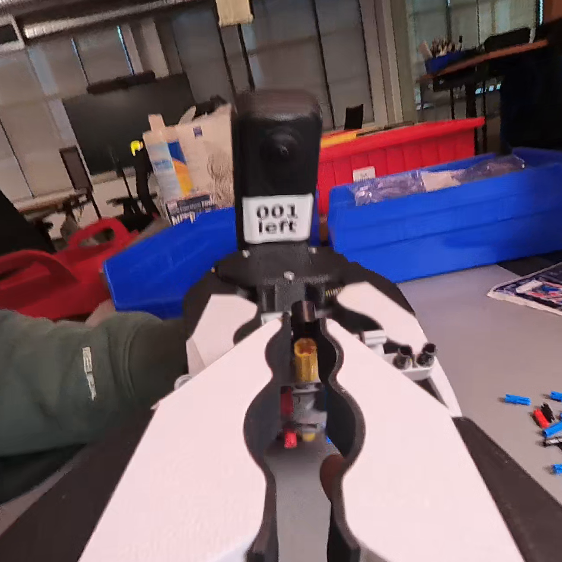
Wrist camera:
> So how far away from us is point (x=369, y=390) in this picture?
Point (x=369, y=390) sits about 3.9 inches away.
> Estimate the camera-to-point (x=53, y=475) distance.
Close to 14.0 inches.
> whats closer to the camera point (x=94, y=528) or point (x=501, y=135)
Point (x=94, y=528) is the nearer one.
